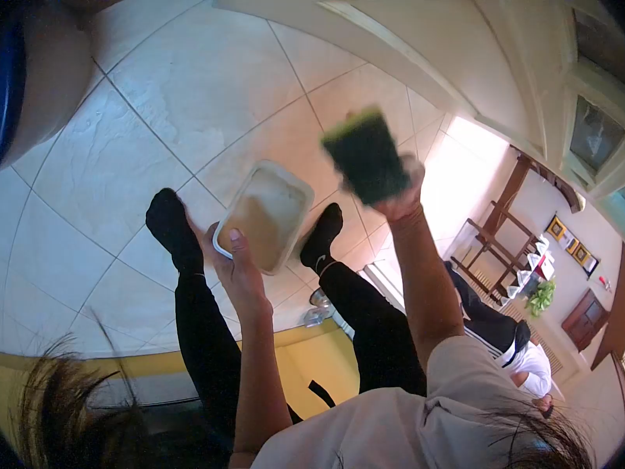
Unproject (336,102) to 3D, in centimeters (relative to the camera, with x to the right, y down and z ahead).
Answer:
(5.9, -33.3, 54.2)

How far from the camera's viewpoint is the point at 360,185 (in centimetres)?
26.2

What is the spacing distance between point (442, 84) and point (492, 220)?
74.12 inches

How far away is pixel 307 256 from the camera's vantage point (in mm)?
799

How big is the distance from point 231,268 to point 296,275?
25.45 inches

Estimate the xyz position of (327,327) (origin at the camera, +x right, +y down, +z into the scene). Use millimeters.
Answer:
(76, 480, 1176)

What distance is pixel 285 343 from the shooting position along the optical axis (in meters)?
1.07

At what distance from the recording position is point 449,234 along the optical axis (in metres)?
1.55

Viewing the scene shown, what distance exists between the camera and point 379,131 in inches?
8.20

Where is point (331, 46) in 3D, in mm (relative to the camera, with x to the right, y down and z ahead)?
(41, -432, 431)

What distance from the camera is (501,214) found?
1.64 metres

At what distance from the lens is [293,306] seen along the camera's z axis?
103.9 centimetres

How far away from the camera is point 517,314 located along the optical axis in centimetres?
163.5

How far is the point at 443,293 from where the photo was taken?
29.5cm

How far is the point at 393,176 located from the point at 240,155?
15.32 inches
